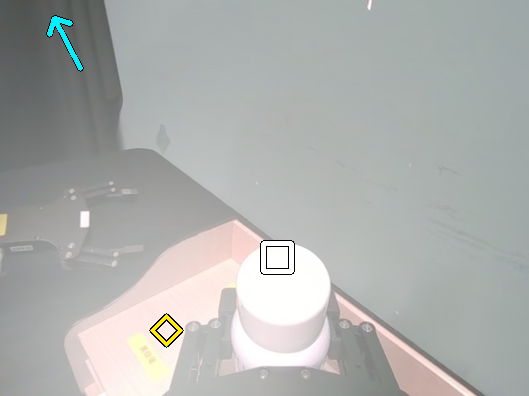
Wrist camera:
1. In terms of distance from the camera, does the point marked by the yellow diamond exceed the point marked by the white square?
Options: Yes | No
Yes
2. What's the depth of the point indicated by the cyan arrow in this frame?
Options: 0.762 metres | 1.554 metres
0.762 metres
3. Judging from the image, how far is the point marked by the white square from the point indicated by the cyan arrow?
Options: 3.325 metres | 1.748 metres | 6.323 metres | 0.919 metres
0.919 metres
